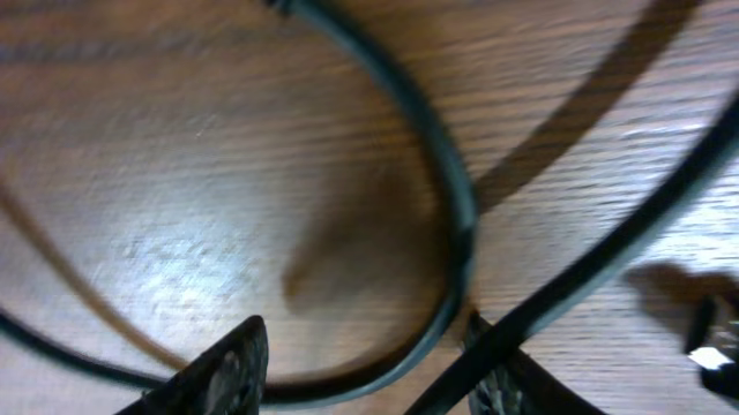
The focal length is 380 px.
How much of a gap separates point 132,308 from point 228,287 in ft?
0.12

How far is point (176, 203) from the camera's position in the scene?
0.09m

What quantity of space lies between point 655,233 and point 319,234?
0.07m

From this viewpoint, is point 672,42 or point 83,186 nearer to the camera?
point 672,42

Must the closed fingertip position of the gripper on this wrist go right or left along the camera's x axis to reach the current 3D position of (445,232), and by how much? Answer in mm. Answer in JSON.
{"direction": "right", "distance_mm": 18}

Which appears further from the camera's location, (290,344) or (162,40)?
(290,344)

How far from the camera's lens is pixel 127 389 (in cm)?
13.3

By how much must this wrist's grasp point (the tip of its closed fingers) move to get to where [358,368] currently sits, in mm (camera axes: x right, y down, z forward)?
(-2, 13, 16)

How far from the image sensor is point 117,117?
86 mm

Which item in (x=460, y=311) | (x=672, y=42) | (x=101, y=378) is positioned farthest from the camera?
(x=101, y=378)

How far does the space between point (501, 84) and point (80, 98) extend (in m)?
0.09

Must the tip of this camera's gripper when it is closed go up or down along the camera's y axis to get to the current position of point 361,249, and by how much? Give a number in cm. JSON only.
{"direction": "up", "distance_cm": 2.4}

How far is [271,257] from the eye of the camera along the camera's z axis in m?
0.10

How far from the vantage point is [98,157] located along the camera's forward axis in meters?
0.09

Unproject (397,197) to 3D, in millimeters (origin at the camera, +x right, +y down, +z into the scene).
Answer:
(7, -2, 84)

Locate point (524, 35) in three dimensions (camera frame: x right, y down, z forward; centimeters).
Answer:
(2.8, -3.0, 6.6)

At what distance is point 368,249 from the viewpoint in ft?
0.30

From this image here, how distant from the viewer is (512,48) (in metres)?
0.07

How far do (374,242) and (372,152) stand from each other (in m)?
0.02

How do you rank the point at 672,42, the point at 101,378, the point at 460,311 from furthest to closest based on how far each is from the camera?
the point at 101,378
the point at 460,311
the point at 672,42

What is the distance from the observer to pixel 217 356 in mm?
70

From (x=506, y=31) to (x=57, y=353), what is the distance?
0.17 m

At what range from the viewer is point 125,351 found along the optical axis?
0.12 m

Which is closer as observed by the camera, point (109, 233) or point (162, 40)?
point (162, 40)

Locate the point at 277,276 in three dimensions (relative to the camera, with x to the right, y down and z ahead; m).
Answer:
(-0.024, 0.019, 0.099)

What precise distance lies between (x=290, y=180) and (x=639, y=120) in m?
0.07

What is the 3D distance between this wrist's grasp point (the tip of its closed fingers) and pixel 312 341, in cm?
2.1
